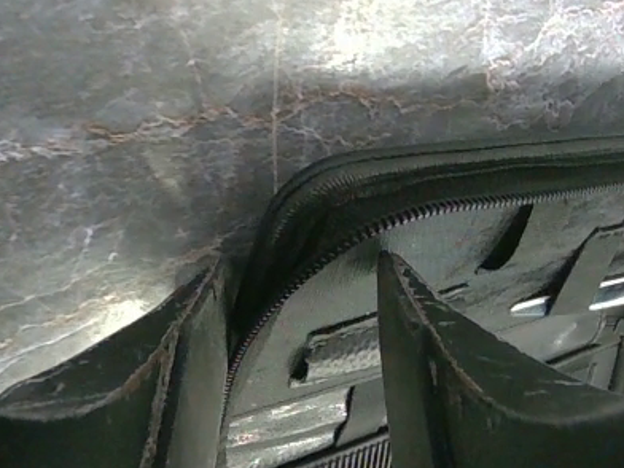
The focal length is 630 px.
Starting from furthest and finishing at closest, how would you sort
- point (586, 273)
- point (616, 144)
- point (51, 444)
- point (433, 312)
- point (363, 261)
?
point (586, 273), point (616, 144), point (363, 261), point (433, 312), point (51, 444)

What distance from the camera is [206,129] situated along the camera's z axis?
12.7cm

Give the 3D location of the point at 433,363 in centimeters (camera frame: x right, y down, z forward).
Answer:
(1.7, 1.8, 8.7)

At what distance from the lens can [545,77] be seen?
0.173 m

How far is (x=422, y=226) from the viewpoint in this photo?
153 mm

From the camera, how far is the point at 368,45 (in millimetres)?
135

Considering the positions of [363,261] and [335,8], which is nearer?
[335,8]

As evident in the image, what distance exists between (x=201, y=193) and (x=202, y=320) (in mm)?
38

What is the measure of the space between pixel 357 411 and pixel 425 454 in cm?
13.4

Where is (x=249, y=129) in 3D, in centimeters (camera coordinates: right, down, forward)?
(-1.3, -2.2, 13.2)

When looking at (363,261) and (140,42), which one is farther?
(363,261)

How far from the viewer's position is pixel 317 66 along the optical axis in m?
0.132

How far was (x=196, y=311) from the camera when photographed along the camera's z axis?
4.21 inches

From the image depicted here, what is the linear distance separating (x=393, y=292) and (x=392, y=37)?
0.058 m

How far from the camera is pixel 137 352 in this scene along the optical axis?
9.0 cm

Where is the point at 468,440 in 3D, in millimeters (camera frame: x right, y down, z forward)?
(15, 20, 63)

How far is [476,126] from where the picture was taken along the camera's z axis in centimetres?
17.0

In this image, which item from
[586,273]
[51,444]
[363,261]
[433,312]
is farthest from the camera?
[586,273]

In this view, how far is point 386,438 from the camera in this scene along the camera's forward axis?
229 millimetres

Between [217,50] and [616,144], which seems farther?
[616,144]

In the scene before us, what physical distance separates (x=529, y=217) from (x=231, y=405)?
0.096 m

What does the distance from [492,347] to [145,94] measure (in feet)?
0.248

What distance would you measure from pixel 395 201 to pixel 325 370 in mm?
62
